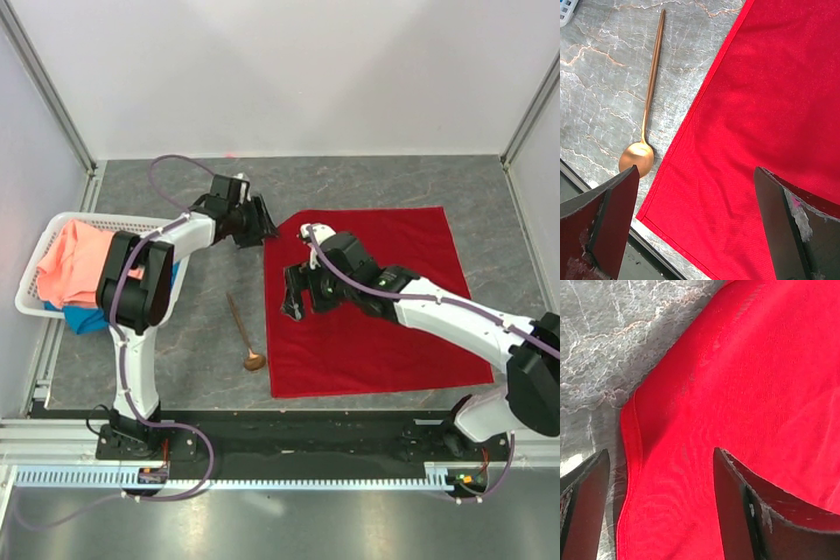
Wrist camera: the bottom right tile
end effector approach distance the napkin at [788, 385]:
9 cm.
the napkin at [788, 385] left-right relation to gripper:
Right.
